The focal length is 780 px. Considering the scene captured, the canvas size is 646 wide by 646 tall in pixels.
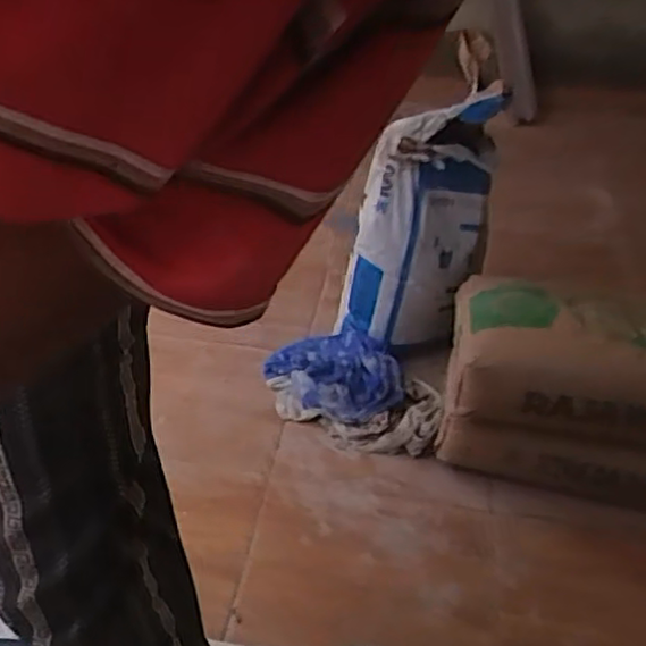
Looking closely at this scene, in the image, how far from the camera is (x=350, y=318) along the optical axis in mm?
1722

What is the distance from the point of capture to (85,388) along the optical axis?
1.548 feet

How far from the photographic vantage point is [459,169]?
161.8cm

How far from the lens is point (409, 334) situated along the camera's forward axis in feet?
5.578

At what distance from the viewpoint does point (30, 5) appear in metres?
0.189

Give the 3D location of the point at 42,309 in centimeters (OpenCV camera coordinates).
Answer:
(-12.2, -0.6, 33.3)

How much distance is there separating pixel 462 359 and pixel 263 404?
41.4cm

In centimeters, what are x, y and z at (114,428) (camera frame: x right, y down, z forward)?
(-13.6, 6.9, 49.4)

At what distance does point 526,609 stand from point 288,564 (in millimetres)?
364

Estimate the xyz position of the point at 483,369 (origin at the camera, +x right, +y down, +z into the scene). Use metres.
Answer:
(0.305, 0.093, 1.537)

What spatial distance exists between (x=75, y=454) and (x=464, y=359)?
105.3cm

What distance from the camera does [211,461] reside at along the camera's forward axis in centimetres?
141.5

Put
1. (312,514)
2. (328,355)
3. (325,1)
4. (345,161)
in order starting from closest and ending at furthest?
1. (325,1)
2. (345,161)
3. (312,514)
4. (328,355)

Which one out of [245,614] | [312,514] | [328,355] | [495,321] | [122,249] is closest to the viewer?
[122,249]

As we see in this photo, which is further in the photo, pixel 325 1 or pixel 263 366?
pixel 263 366

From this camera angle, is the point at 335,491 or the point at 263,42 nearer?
the point at 263,42

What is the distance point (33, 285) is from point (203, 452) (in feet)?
3.740

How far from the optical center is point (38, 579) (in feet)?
1.573

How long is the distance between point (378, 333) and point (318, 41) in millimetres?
1459

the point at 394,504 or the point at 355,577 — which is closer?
the point at 355,577

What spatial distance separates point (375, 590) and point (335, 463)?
1.062 ft

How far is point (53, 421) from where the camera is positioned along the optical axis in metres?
0.464

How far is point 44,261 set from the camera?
325mm
